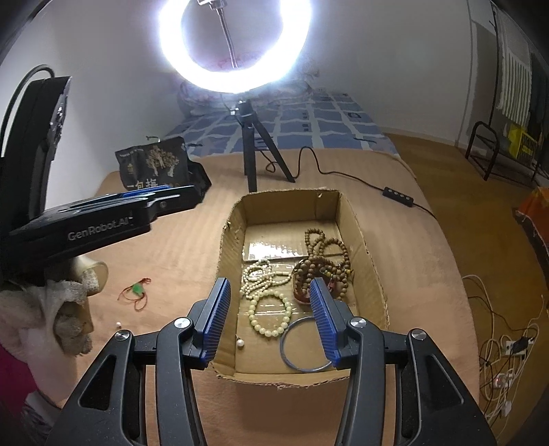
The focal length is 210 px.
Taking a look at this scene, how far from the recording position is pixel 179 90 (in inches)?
36.09

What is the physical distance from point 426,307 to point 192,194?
0.32 metres

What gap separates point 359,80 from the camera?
114.7 centimetres

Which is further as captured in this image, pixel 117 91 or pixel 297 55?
pixel 117 91

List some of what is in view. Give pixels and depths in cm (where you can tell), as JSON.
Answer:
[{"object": "long cream bead necklace", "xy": [260, 276]}, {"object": "cream bead bracelet", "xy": [269, 314]}, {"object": "blue bangle", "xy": [302, 344]}, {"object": "loose pearl", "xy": [240, 343], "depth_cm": 22.2}, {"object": "black printed bag", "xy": [156, 164], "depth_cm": 39.8}, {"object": "open cardboard box", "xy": [365, 256], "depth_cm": 23.5}]

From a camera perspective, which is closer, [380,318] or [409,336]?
[409,336]

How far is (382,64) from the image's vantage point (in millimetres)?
1006

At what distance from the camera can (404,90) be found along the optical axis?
1.10 metres

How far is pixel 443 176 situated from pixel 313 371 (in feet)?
4.54

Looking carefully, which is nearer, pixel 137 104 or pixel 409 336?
pixel 409 336

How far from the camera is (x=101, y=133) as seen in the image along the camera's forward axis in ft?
1.76

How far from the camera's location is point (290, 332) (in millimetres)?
229

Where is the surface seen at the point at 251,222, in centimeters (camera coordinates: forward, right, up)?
(35.9, -3.1, 0.9)

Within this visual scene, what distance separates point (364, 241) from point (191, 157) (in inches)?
23.30

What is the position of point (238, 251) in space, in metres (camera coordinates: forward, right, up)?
(0.306, -0.046, -0.035)

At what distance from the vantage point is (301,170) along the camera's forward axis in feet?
1.58

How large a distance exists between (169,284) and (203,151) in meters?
0.50

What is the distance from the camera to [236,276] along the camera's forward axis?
11.06 inches
